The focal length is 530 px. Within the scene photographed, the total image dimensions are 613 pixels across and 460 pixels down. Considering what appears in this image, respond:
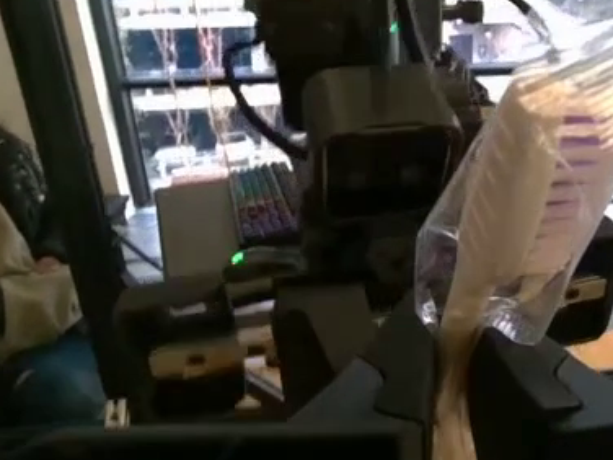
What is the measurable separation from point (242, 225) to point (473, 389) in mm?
999

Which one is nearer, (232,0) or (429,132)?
(429,132)

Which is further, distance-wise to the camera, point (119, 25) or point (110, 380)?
point (119, 25)

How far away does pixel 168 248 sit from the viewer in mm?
1088

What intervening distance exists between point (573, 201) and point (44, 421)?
1.388 m

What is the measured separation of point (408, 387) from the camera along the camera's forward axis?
0.064 meters

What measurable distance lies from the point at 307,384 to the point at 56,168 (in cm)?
41.9

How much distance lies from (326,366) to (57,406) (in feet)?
4.128

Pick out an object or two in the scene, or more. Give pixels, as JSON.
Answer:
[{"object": "crumpled clear wrapper", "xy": [460, 330]}]

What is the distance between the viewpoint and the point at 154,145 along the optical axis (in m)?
3.709

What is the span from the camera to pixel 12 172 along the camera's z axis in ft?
4.825

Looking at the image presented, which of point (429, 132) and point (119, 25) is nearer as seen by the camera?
point (429, 132)

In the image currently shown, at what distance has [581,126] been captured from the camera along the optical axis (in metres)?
0.074

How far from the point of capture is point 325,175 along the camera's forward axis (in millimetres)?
178

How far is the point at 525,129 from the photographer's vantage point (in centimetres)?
7.3

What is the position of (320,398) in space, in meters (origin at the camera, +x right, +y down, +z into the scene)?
(0.002, 0.020, 0.064)

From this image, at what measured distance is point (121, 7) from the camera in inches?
133.56

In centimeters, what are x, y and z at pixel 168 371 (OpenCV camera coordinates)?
(-4.7, 4.9, 19.6)
